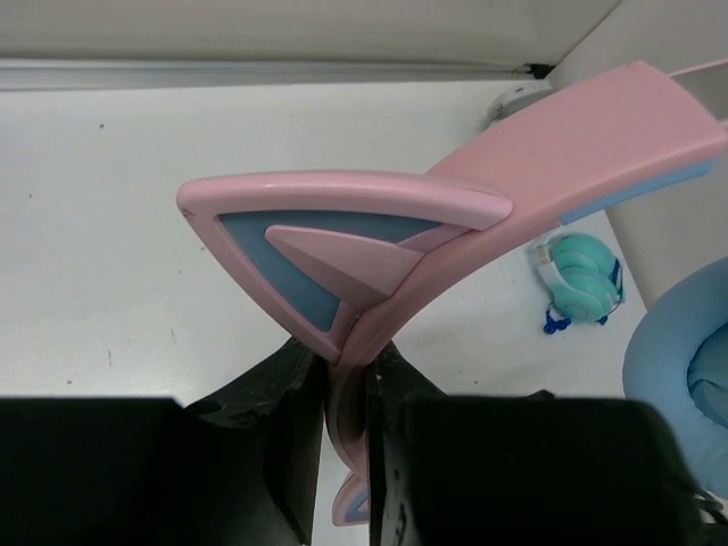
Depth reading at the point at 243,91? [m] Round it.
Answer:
0.61 m
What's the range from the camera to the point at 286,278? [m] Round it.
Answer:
0.09 m
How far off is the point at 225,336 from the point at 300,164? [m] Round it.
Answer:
0.25 m
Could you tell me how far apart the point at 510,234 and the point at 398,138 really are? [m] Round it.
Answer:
0.63 m
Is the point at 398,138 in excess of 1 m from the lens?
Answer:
no
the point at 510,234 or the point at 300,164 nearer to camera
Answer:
the point at 510,234
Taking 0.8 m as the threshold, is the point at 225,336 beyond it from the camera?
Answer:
no
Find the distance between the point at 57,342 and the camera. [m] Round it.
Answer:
0.45 m
